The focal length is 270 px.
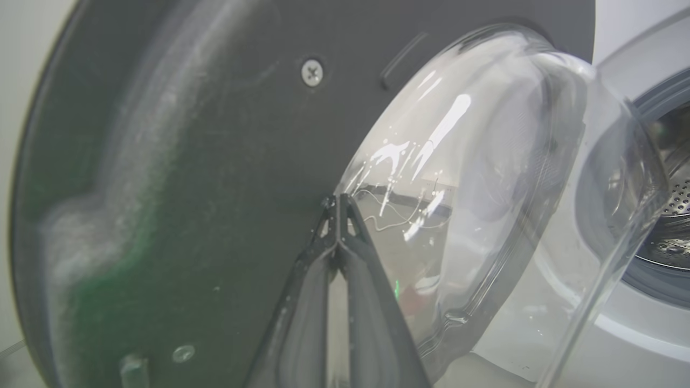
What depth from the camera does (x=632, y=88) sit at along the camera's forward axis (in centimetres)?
29.8

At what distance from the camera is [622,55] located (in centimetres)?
28.7

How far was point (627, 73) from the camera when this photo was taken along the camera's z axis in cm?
29.6

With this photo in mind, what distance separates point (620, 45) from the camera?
0.925ft

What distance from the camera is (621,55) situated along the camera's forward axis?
287 mm

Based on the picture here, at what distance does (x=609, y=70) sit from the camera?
302 mm
